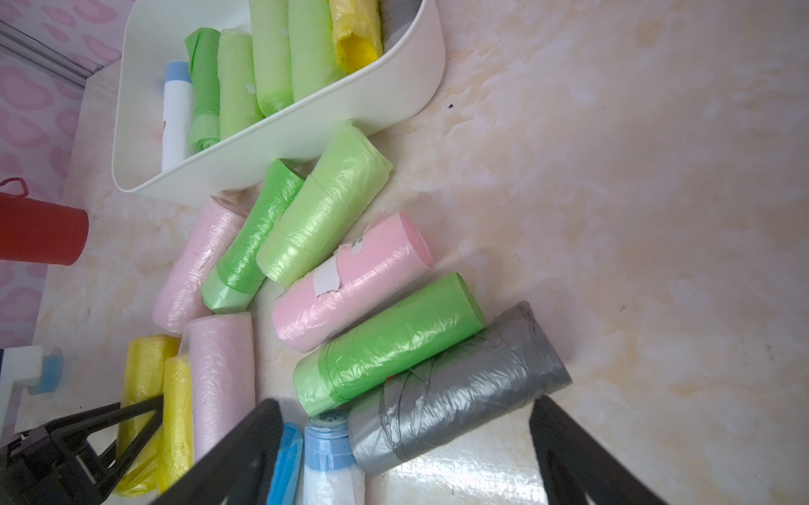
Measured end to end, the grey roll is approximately 0.143 m.
